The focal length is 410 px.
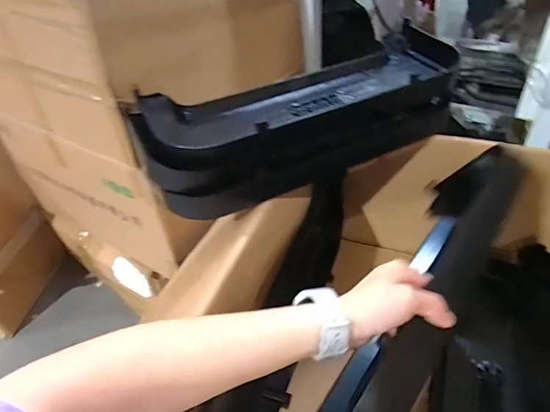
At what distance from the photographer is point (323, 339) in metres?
0.333

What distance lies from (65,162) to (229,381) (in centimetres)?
65.6

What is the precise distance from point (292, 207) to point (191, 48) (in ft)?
0.990

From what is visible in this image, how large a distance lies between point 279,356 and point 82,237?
85.2 cm

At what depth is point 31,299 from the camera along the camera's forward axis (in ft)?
3.850

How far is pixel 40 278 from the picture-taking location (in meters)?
1.186

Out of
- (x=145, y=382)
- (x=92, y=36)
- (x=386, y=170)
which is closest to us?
(x=145, y=382)

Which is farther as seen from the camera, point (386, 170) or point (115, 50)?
point (386, 170)

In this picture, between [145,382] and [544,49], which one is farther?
[544,49]

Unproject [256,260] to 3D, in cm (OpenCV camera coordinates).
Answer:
(-2.4, 7.4, 55.7)

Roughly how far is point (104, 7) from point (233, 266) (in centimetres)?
37.0

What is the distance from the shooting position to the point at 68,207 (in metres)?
1.007

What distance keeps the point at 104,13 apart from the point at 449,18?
7.002ft

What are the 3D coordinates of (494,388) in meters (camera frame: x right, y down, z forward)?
(0.324, 0.270, 0.608)

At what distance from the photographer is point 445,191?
659mm

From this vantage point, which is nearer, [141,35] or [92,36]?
[92,36]

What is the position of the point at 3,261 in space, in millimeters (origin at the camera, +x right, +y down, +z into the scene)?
(-691, 141, 1048)

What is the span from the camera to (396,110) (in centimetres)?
59.9

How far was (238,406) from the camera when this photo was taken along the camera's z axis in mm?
590

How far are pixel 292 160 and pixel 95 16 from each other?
0.307 metres

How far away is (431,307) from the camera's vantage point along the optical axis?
13.86 inches

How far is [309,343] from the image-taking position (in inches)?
13.25

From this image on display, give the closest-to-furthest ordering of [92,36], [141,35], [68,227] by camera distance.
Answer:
[92,36] < [141,35] < [68,227]
